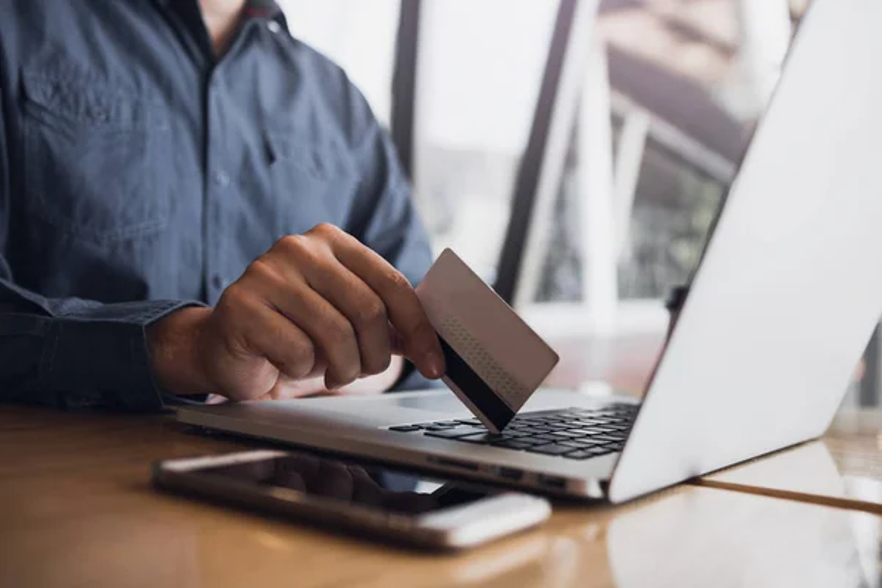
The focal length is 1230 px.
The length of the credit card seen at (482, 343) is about 8.3 cm.
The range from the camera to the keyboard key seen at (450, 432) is 61.2 cm.
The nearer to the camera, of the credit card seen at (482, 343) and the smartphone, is the smartphone.
